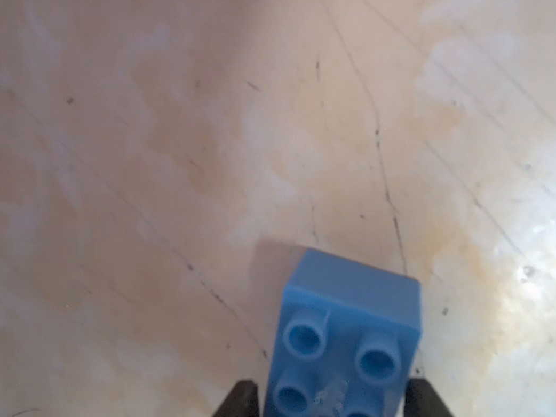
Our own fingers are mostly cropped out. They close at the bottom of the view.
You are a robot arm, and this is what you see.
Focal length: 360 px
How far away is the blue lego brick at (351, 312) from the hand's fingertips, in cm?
3.2 centimetres
